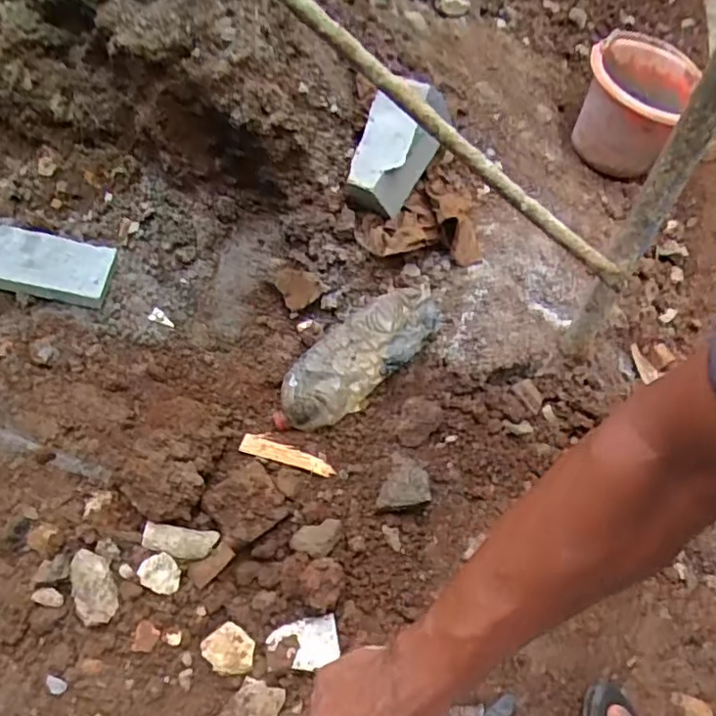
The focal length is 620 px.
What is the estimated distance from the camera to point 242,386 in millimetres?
989

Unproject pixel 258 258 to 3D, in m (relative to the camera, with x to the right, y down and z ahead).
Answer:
(-0.181, -0.181, 1.130)

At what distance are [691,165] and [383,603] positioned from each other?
2.182ft

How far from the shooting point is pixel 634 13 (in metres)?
1.974

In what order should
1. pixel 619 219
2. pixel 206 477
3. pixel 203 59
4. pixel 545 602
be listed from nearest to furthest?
pixel 545 602
pixel 206 477
pixel 203 59
pixel 619 219

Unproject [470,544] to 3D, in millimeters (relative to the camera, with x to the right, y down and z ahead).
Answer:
(161, 266, 885)

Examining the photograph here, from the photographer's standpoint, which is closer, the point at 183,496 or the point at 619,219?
the point at 183,496

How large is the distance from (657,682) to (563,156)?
109.7 cm

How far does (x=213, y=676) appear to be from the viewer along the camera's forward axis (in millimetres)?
775

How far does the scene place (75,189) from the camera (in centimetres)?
115.6

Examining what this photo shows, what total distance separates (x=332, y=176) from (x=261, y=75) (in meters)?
0.226

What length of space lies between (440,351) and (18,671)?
725 millimetres

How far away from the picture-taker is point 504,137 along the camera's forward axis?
1347mm

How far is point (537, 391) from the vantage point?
103.7 cm

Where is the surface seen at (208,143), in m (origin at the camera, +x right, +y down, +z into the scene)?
(-0.270, -0.388, 1.120)

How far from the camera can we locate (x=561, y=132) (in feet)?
5.034

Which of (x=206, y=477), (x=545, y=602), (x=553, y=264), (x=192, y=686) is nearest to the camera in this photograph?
(x=545, y=602)

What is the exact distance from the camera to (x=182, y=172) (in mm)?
1132

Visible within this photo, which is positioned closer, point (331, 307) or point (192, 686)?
point (192, 686)

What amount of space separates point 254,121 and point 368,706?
0.859m

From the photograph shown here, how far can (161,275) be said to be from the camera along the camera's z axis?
3.709 feet

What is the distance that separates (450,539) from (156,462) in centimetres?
42.1

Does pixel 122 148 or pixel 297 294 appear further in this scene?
pixel 122 148
